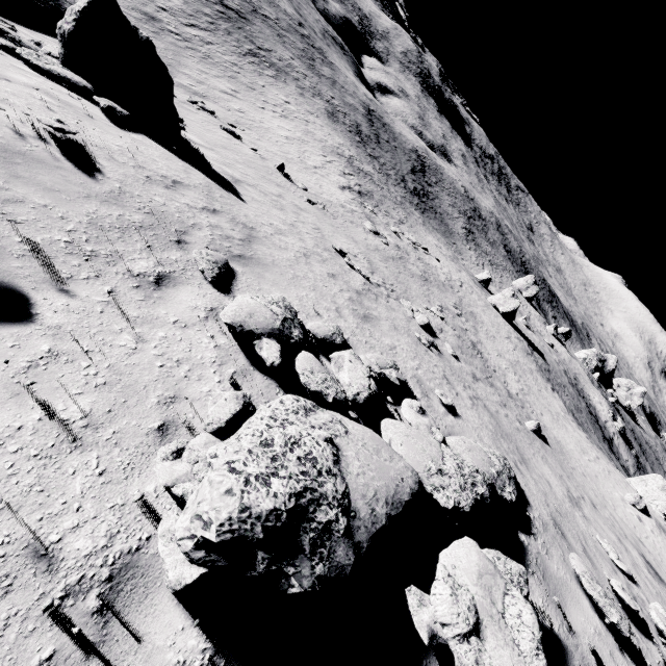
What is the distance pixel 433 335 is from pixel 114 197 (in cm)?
1193

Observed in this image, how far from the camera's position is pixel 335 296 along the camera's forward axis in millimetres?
9672

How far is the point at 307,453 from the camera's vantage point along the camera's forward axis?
358cm

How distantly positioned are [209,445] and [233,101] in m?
33.2

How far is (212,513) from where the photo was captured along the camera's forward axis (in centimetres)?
266

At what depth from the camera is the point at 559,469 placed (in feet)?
37.8

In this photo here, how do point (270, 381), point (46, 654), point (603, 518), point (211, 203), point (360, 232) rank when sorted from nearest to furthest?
point (46, 654) < point (270, 381) < point (211, 203) < point (603, 518) < point (360, 232)

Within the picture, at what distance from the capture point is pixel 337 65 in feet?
228

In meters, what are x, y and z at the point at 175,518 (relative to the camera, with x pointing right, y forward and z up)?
(-1.40, 2.95, -1.65)

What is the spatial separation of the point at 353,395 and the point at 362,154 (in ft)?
168

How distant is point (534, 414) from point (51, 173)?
19.3m

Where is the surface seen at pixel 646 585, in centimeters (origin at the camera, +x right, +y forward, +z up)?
(782, 830, -629)

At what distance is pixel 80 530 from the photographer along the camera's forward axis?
2.71 metres

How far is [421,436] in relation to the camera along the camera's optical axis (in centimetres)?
532

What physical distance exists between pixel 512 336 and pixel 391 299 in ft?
68.4

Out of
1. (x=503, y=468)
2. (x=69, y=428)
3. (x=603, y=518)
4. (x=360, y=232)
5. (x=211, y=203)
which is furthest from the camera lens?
(x=360, y=232)

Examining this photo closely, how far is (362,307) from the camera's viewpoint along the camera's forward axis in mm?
10484

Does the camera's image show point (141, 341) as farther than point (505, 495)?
No

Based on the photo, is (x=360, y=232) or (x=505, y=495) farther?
(x=360, y=232)

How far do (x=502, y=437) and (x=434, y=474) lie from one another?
5898 millimetres

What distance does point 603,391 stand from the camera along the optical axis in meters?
67.7

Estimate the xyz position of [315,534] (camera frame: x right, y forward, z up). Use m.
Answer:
(-0.16, 3.09, -1.87)
